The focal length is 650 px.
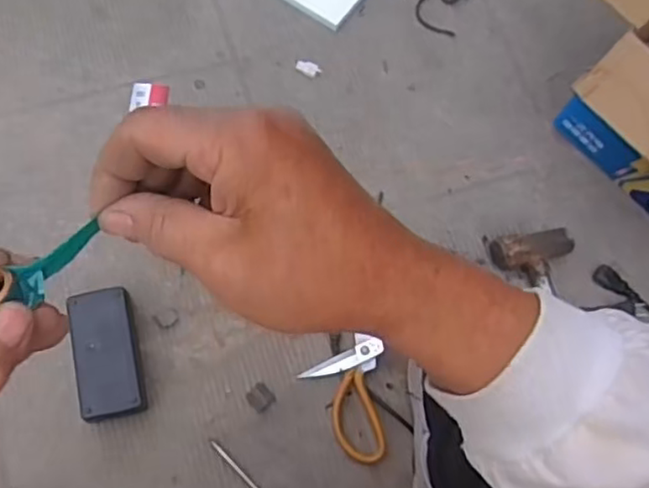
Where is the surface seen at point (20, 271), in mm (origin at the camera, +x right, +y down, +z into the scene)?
(-110, 10, 230)

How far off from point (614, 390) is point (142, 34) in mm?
861

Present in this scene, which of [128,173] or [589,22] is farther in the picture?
[589,22]

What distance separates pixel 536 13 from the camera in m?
1.012

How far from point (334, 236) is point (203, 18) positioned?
815 mm

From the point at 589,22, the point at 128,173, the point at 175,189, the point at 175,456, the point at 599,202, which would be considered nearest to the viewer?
the point at 128,173

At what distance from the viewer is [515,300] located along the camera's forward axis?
24.3 cm

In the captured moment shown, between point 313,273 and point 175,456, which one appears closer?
point 313,273

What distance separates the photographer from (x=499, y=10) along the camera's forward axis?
1.019 m

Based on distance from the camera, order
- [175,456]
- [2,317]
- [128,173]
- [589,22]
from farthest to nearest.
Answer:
1. [589,22]
2. [175,456]
3. [128,173]
4. [2,317]

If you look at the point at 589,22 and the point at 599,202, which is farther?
the point at 589,22

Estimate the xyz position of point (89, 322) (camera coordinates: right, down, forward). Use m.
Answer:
(-0.263, 0.088, 0.716)

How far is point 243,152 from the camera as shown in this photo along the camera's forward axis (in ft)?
0.720

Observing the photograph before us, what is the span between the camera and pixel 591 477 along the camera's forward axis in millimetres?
228

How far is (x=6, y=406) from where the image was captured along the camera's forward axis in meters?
0.726

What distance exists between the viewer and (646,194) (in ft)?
2.953

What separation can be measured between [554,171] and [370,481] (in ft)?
1.528

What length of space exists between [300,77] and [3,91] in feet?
1.339

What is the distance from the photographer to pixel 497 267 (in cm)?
85.5

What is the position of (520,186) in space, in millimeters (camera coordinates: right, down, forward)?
(259, -77, 879)

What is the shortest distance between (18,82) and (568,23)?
80.4cm

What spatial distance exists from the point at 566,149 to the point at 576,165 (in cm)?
2.5

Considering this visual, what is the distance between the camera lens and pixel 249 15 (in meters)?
0.953
